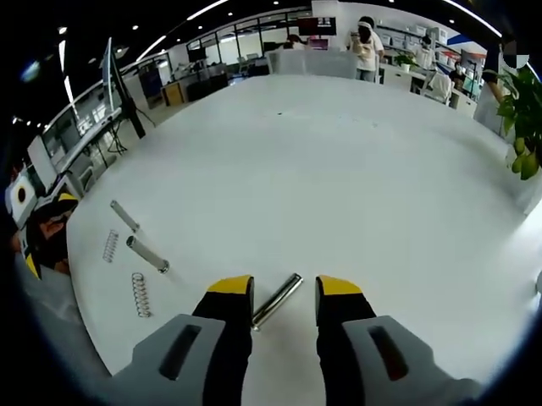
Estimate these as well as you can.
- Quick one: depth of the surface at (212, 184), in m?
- approximately 0.249 m
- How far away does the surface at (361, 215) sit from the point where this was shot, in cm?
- approximately 18.3 cm
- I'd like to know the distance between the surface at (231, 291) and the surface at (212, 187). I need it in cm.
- approximately 18.8 cm
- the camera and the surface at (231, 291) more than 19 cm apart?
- no
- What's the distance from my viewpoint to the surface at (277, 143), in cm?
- approximately 30.5 cm
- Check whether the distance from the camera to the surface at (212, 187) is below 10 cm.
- no
